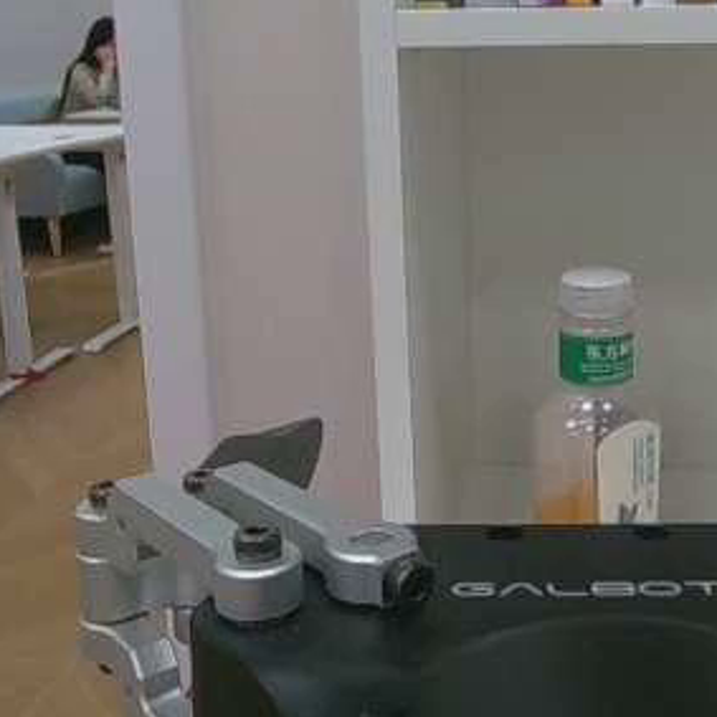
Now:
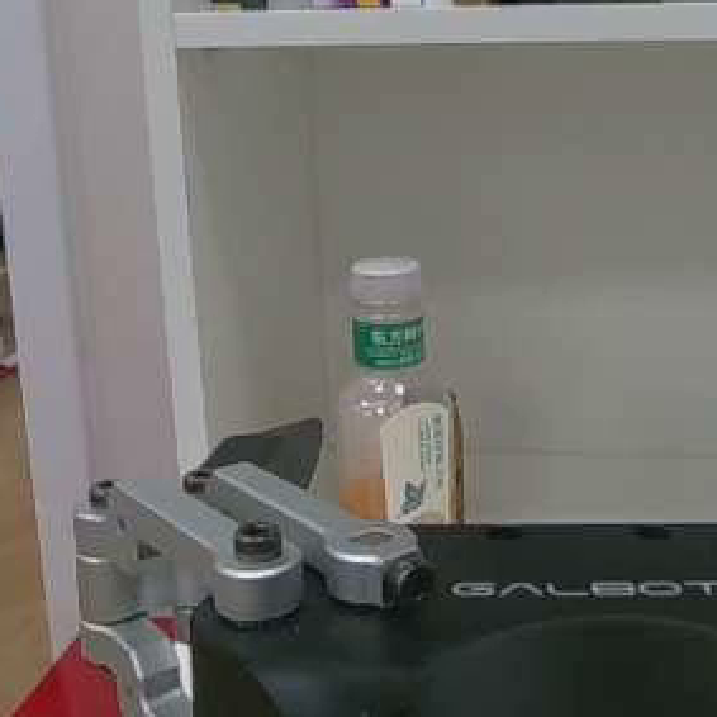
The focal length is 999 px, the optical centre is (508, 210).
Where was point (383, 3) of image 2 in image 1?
[595, 2]
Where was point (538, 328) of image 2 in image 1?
[693, 338]
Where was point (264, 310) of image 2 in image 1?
[441, 321]
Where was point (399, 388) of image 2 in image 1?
[606, 405]
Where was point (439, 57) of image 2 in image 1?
[598, 58]
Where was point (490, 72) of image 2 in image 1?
[651, 74]
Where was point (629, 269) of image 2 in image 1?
out of view
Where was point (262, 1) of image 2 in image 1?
out of view
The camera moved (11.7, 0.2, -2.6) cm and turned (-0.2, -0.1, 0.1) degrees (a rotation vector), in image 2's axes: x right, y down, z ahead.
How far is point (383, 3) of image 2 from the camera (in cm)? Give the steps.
Match in image 1: (595, 2)
Lens distortion: small
Corrected for the turn = (595, 2) rotated by (0.2, 0.1, -0.1) degrees = (596, -2)
Disparity in x = 596 - 383 = 213 px
Pixels from centre = 596 - 508 = 88 px
Depth = (focal length * move right - pixels from centre * move ahead) / disparity = (999 * 11.7 - 88 * (-2.6)) / 213 = (11688.3 - (-228.8)) / 213 = 11917.1 / 213 = 55.9 cm
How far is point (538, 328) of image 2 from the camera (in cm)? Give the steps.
Match in image 1: (693, 338)
Lens distortion: small
Corrected for the turn = (693, 338) rotated by (0.2, 0.1, -0.1) degrees = (695, 334)
Disparity in x = 695 - 538 = 157 px
Pixels from centre = 695 - 508 = 187 px
Depth = (focal length * move right - pixels from centre * move ahead) / disparity = (999 * 11.7 - 187 * (-2.6)) / 157 = (11688.3 - (-486.2)) / 157 = 12174.5 / 157 = 77.5 cm
